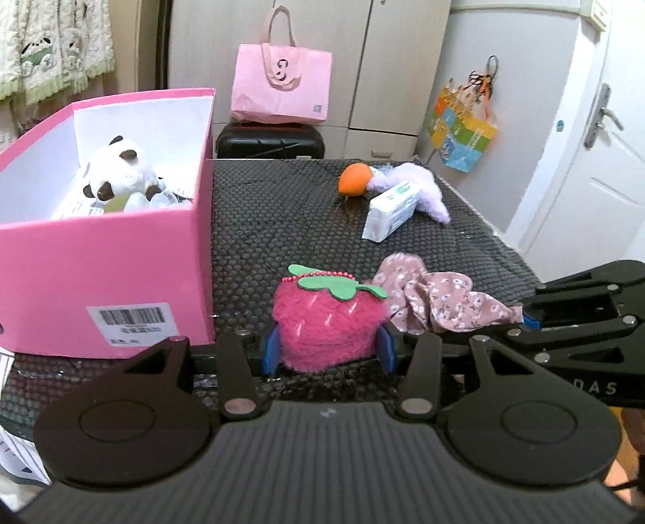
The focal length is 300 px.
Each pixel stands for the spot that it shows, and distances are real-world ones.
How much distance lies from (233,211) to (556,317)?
0.300 meters

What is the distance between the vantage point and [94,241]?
98mm

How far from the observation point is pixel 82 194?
0.274 metres

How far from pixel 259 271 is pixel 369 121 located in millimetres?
1066

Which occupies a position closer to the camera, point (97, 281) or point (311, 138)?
point (97, 281)

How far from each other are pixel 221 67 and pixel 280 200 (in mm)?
820

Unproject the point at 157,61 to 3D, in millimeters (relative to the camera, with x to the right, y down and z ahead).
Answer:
(-464, -518, 610)

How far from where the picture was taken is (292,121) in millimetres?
924

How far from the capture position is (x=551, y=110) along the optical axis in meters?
0.571

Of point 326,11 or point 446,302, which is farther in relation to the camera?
point 326,11

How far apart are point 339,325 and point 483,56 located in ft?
3.666

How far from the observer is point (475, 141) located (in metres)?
0.809

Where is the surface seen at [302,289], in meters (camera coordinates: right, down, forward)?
(-0.012, 0.020, 0.148)

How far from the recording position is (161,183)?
315 millimetres

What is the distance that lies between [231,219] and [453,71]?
1.132 metres

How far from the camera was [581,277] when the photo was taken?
14.2 centimetres

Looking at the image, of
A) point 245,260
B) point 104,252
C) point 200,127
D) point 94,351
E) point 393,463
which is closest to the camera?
point 393,463

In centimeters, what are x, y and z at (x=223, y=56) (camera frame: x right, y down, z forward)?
(-34.8, -65.3, 82.6)

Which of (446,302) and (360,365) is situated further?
(360,365)

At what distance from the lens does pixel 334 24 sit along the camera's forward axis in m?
0.844

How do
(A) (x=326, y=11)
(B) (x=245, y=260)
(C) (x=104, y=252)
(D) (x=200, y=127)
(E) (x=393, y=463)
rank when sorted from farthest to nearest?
1. (A) (x=326, y=11)
2. (D) (x=200, y=127)
3. (B) (x=245, y=260)
4. (C) (x=104, y=252)
5. (E) (x=393, y=463)

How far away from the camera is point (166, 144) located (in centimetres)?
32.8

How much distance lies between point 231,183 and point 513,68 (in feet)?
2.962
